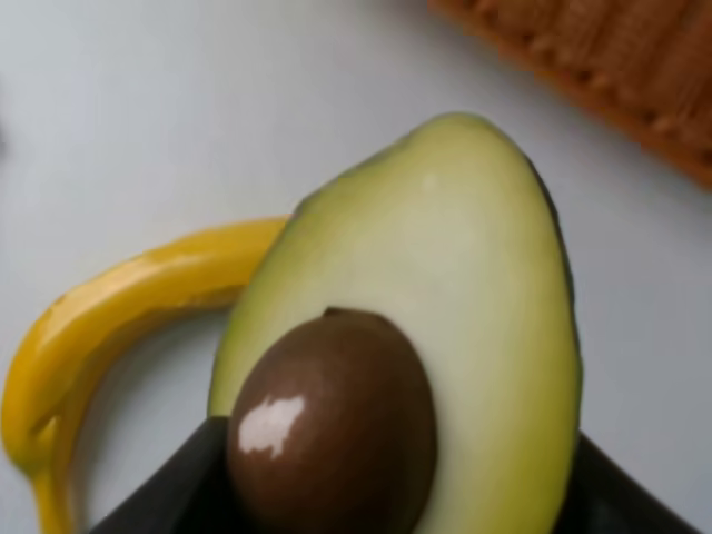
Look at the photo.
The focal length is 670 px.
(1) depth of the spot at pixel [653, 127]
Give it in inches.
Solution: 11.1 inches
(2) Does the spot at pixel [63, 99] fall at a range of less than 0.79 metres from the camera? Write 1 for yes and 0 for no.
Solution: 1
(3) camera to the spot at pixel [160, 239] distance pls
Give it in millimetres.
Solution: 327 millimetres
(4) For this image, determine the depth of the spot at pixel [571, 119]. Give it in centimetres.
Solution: 30.8 centimetres
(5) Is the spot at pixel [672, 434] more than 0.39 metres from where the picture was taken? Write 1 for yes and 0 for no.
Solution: 0
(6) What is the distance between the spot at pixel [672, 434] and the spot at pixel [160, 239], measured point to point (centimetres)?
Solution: 25.2 centimetres
